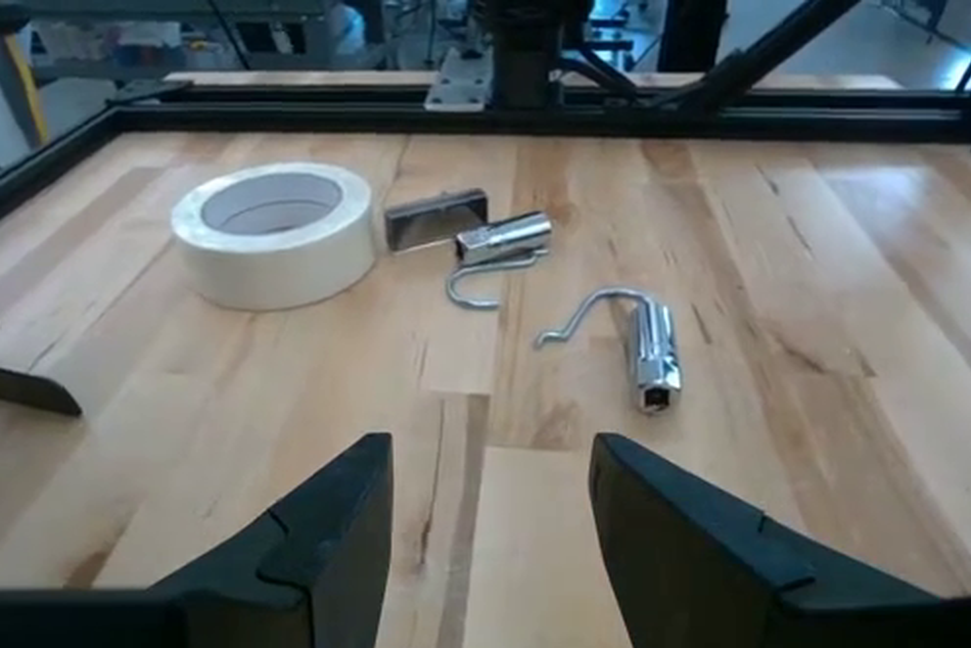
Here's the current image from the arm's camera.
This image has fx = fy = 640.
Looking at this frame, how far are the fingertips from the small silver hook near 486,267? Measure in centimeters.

Looks like 26.8cm.

